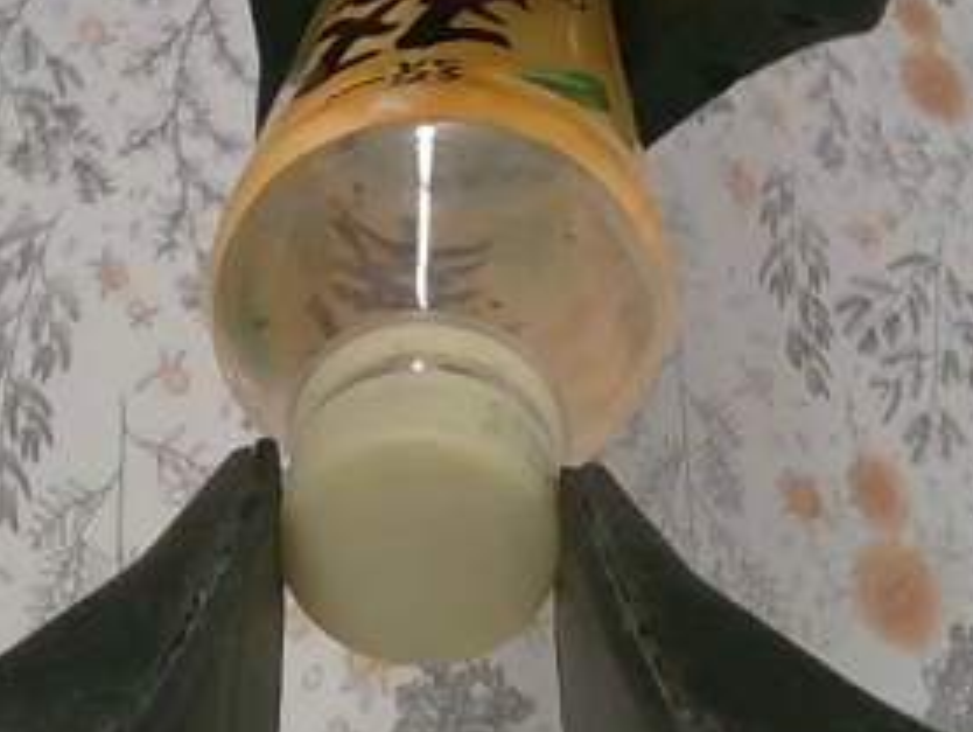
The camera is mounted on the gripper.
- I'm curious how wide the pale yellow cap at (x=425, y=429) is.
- 0.03 m.
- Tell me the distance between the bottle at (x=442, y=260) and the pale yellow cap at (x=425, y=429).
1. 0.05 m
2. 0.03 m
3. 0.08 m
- 2. 0.03 m
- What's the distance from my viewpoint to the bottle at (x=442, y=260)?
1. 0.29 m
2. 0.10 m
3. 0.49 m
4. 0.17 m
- 4. 0.17 m
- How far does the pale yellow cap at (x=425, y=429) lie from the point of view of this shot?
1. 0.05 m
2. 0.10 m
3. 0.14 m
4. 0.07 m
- 3. 0.14 m
